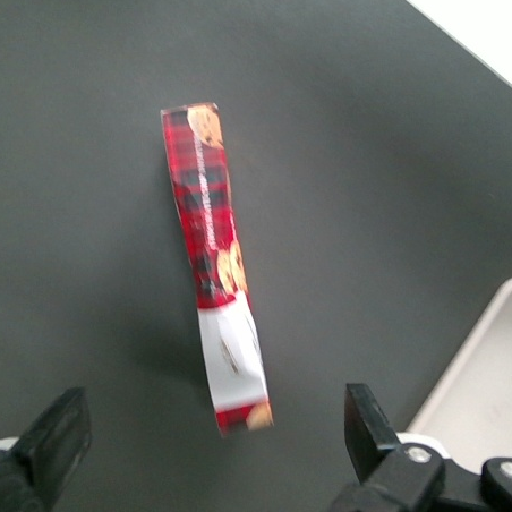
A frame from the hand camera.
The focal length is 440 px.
The tartan box seen at (211, 241) is roughly 3.8 cm across.
The longest measurement of the tartan box seen at (211, 241) is around 23.7 cm.
